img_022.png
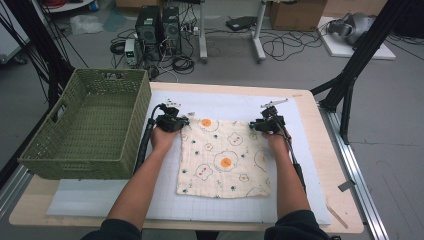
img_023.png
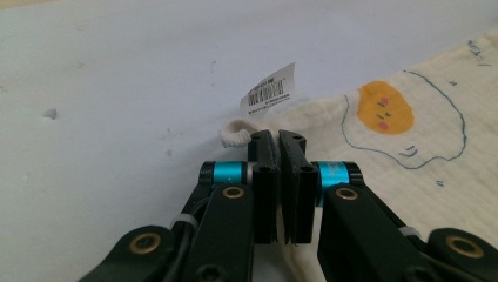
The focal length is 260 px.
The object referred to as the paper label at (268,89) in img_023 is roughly 1 inch long.
